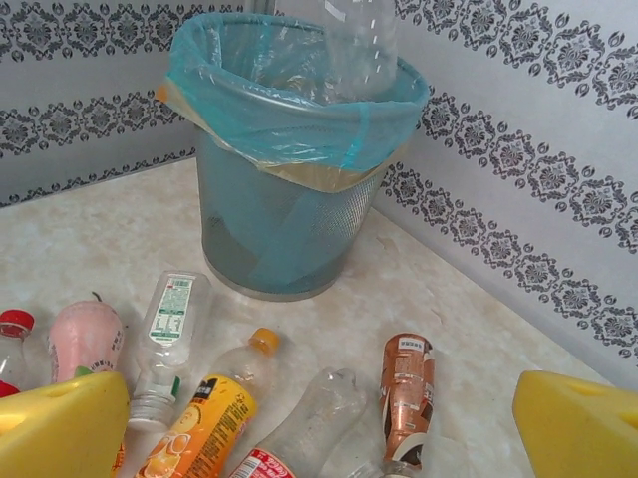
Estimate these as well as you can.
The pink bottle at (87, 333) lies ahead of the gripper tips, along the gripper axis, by 22.5 centimetres.
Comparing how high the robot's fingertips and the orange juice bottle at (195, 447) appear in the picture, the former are higher.
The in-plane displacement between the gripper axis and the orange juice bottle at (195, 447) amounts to 10.1 centimetres to the left and 21.8 centimetres down.
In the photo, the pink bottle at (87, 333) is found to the left of the gripper.
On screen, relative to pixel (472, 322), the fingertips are lower.
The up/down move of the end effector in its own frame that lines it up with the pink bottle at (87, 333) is 16.3 centimetres down.
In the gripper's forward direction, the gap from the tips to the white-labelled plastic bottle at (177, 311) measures 26.9 centimetres.
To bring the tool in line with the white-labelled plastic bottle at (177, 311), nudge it left.
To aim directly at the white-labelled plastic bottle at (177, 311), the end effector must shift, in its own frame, down.
